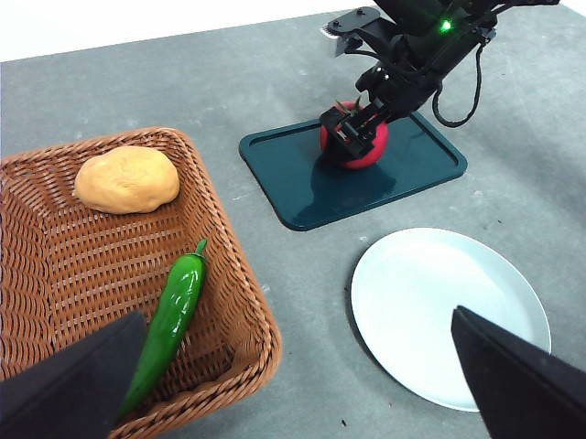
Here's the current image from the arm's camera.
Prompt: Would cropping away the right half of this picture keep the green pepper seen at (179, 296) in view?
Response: yes

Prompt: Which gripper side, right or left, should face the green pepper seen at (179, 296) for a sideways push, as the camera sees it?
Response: left

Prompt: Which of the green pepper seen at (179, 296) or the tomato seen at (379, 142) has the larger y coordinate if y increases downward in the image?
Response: the green pepper

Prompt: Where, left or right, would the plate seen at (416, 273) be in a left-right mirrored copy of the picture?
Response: left

